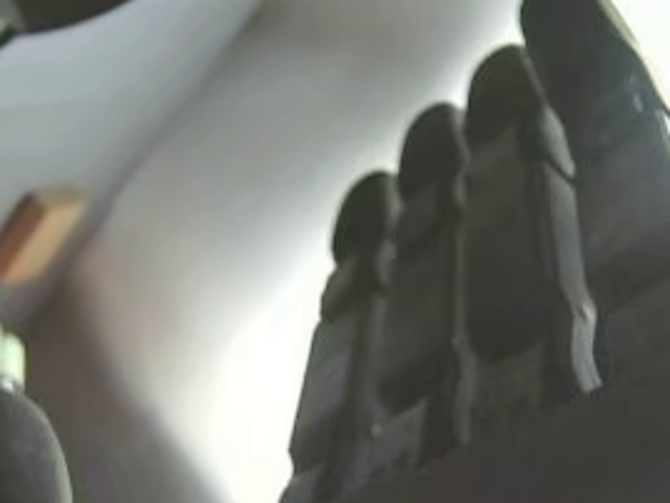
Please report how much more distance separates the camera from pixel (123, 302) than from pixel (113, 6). Roughly 21.4 cm farther from the camera.
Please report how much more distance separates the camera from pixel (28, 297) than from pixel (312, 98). Roughly 7.5 cm farther from the camera.
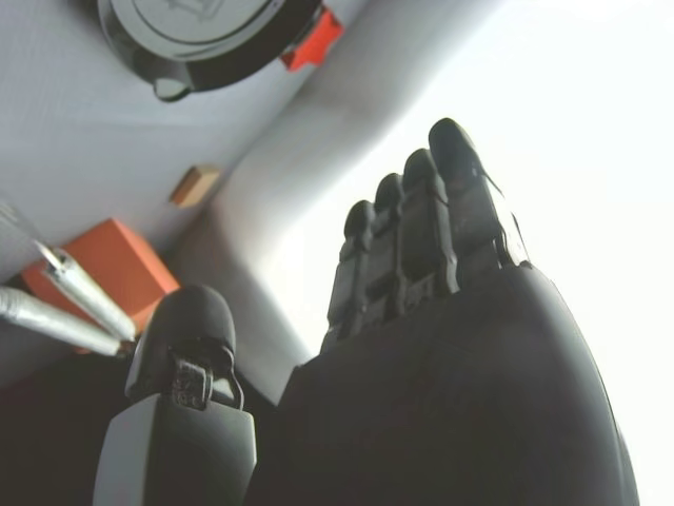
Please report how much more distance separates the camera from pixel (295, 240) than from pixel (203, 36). Roughly 26.3 cm farther from the camera.
